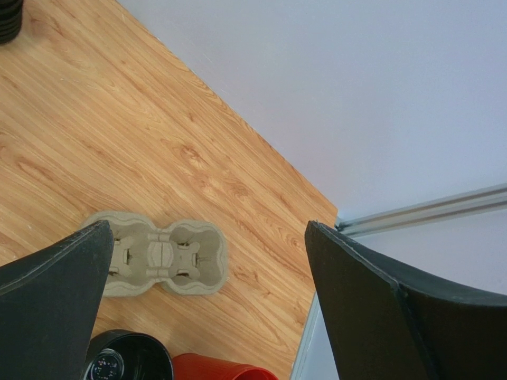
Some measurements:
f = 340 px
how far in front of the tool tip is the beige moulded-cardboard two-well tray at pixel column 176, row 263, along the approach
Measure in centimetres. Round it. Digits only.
16
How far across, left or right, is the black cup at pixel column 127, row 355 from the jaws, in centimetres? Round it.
9 left
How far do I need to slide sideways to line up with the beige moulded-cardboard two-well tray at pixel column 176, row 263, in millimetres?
51 left
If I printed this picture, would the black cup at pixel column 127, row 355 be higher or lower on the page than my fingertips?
lower
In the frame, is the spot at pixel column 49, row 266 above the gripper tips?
no
